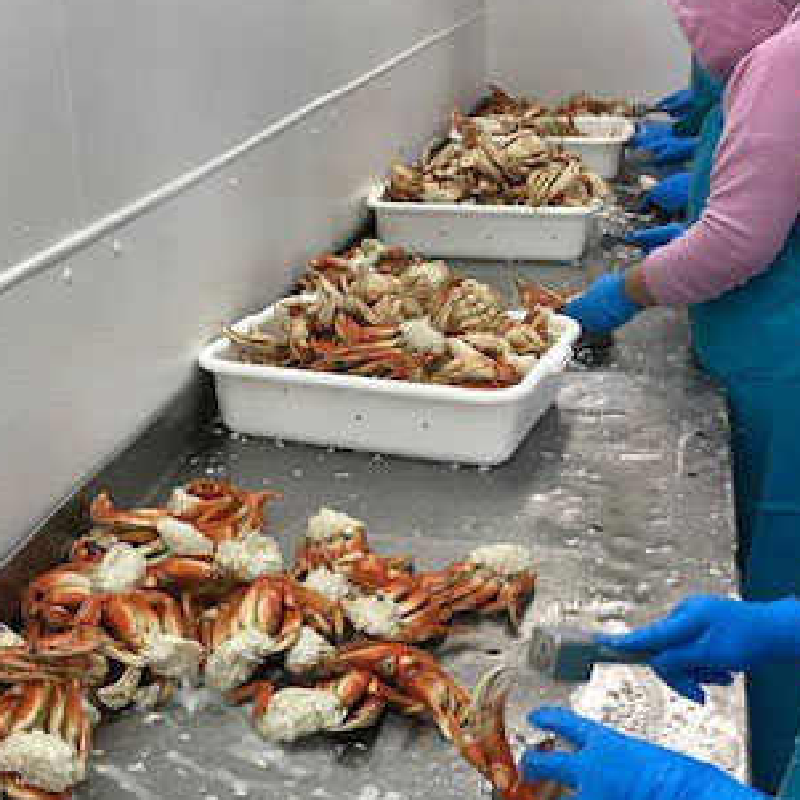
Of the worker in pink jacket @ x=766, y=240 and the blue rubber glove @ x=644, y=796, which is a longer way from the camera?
the worker in pink jacket
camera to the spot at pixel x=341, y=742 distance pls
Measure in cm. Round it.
164 cm
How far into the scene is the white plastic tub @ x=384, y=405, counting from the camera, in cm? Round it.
220 cm
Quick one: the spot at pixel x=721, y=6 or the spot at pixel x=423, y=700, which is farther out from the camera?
the spot at pixel x=721, y=6
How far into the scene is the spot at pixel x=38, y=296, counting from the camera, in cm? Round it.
187 cm
